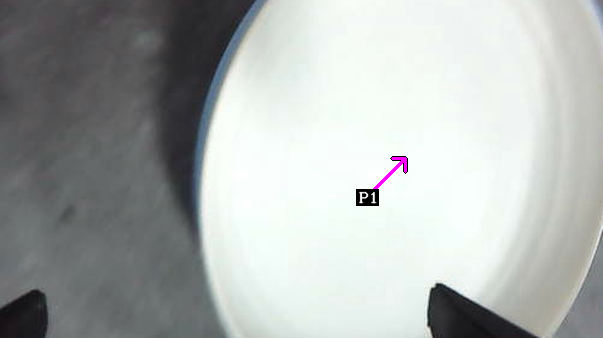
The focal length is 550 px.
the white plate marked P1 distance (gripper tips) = 13.1 cm.
